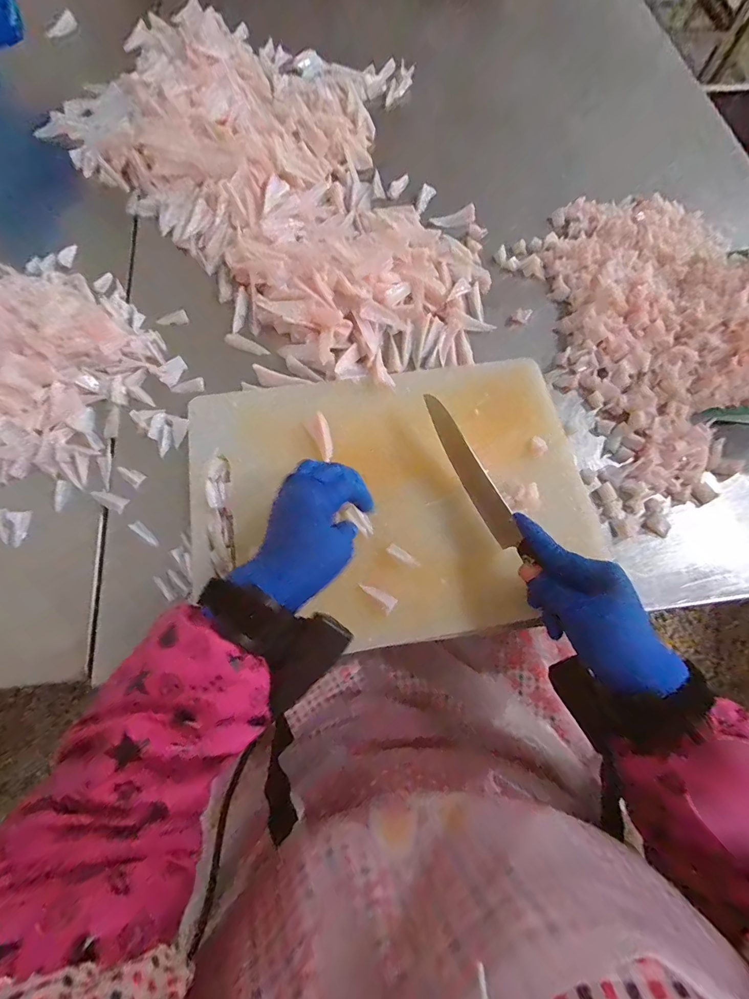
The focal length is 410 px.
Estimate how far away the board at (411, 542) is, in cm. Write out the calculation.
Opposite edges: (191, 587), (609, 539)
Actual size ≈ 41.0 cm
Apparent size = √((609 - 191)² + (587 - 539)²) = 421 px
Depth = focal length · actual size / apparent size = 410 · 41.0 / 421 = 39.9 cm
